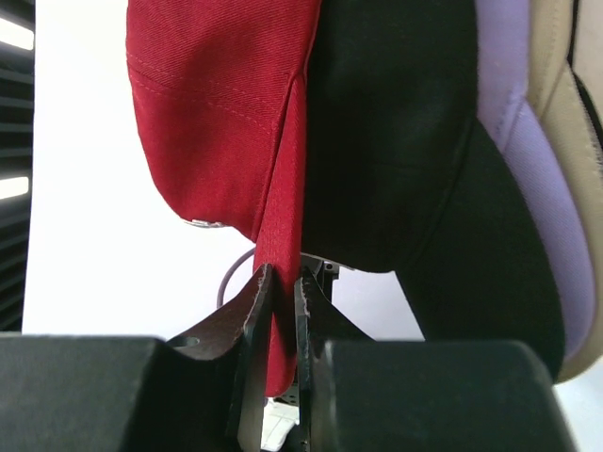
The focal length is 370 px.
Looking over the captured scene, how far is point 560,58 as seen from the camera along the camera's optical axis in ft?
0.403

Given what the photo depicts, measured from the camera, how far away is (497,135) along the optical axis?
0.134 meters

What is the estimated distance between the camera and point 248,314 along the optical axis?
0.095 m

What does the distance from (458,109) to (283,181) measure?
2.69 inches

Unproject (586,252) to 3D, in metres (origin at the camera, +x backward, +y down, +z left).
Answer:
(-0.133, 0.008, -0.104)

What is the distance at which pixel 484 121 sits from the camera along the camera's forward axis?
0.133 metres

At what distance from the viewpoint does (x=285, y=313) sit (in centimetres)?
12.9

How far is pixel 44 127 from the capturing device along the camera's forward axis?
73.2 cm

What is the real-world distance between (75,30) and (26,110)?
2.033m

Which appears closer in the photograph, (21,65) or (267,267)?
(267,267)

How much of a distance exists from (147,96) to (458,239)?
13.3 cm

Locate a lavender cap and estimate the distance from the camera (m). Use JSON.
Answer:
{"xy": [513, 141], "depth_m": 0.132}

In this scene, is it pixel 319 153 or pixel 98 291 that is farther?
pixel 98 291

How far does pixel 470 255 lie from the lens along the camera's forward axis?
6.07 inches

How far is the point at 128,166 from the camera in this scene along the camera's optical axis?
2.490ft

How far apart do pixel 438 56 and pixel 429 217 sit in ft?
0.200

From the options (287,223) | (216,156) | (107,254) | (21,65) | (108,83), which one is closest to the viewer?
(287,223)

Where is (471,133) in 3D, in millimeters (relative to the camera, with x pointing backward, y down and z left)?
(-136, -36, -63)
